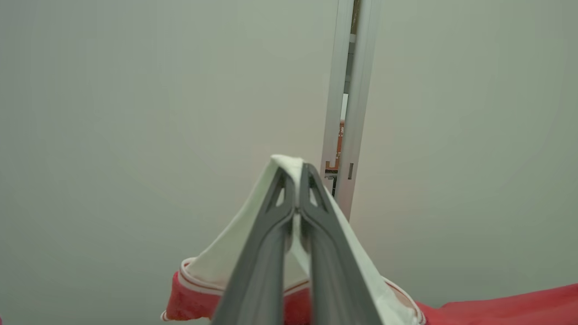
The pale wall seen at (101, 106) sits 43.2 cm from the camera.
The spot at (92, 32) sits 40.8 cm from the camera.
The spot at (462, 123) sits 57.6 cm from the camera.
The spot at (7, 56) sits 38.9 cm from the camera.
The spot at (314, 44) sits 48.0 cm from the camera.
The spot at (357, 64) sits 50.8 cm from the camera.
